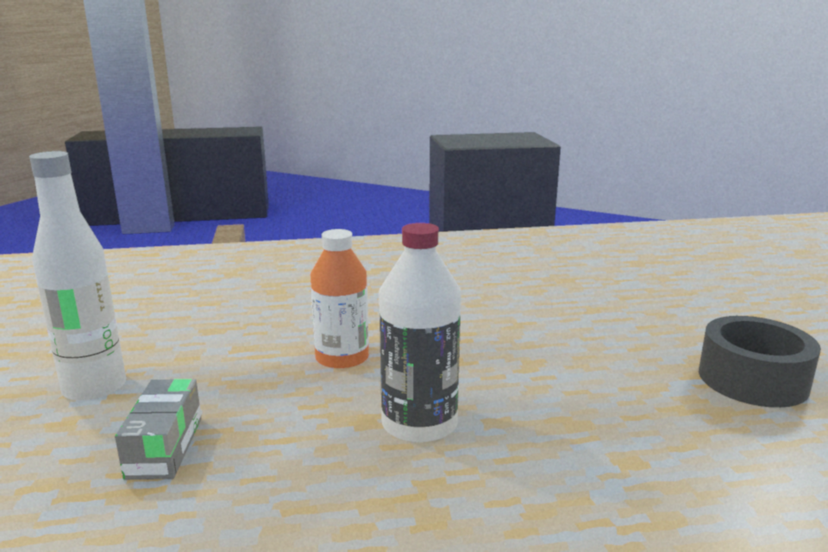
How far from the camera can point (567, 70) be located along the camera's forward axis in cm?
339.5

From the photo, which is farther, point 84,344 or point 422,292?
point 84,344

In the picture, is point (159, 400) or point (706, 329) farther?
point (706, 329)

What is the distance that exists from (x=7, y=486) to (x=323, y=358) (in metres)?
0.298

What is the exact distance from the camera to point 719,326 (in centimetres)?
69.9

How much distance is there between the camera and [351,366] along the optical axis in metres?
0.718

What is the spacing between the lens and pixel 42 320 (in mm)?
824

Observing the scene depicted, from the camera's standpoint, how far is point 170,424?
1.787 ft

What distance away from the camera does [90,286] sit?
0.628 metres

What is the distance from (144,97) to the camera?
300.7cm

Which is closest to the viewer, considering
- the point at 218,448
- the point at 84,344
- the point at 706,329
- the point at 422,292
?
the point at 422,292

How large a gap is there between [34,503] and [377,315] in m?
0.419

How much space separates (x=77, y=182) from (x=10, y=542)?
10.239ft

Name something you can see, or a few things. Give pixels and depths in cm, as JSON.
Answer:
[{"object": "box", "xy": [159, 429], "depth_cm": 53.8}]

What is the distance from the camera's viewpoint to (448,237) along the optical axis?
1.116 metres

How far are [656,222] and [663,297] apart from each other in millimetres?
344

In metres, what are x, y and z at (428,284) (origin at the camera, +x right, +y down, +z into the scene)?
(0.011, 0.007, 0.552)

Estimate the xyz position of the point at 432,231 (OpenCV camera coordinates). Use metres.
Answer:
(0.015, -0.036, 0.552)
